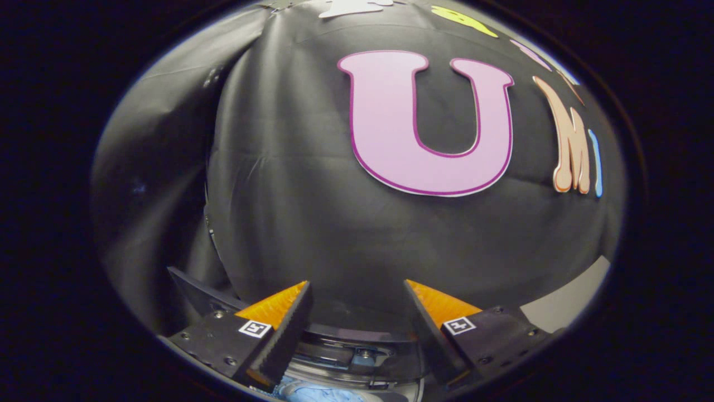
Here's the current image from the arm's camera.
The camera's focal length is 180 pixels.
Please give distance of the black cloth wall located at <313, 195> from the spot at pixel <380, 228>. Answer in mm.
About 127 mm.

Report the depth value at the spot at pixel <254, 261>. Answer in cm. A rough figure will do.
About 30 cm.

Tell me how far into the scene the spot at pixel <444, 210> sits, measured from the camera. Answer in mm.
About 269 mm.

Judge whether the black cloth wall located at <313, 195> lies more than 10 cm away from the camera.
Yes.

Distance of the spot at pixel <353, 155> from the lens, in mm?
About 273 mm.

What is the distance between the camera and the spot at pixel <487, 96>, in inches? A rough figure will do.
About 7 in.

